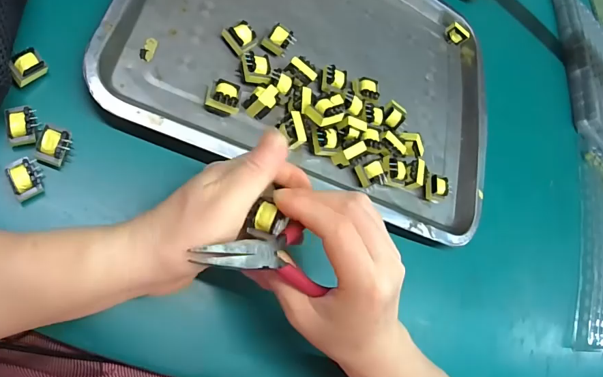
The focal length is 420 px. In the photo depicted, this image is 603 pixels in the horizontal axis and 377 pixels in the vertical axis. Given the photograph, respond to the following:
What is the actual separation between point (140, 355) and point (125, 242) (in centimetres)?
10.8

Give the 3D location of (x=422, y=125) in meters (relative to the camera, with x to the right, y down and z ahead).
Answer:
(0.126, -0.062, 0.415)

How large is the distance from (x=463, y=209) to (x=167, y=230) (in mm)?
322

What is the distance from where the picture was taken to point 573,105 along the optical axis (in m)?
0.631

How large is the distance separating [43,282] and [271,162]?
0.430ft

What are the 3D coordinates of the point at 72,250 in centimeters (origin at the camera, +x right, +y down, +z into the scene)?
(-10.9, 3.3, 17.9)

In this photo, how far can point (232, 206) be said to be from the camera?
7.91 inches

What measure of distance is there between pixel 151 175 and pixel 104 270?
11.0 centimetres

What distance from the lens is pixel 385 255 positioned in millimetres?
230

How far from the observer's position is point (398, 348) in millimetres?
249

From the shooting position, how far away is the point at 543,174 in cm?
55.2

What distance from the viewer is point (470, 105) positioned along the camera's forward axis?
447 millimetres

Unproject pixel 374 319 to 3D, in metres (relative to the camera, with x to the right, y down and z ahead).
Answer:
(0.041, 0.072, 0.222)

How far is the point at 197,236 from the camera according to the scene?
7.68 inches

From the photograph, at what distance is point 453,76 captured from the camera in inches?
17.95

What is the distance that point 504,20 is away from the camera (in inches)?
22.27
